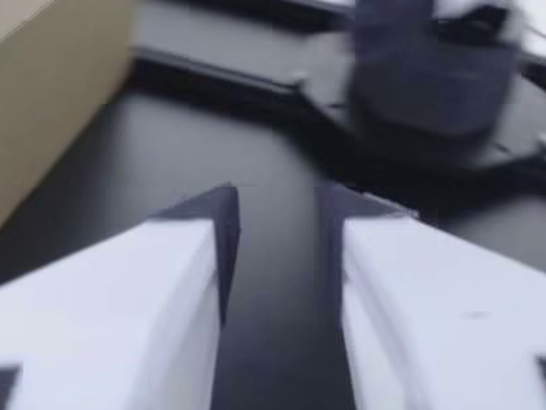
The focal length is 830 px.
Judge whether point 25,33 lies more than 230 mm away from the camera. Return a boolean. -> true
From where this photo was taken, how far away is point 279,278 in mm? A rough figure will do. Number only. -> 478
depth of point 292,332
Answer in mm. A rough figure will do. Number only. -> 448
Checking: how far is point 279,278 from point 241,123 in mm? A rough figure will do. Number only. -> 157
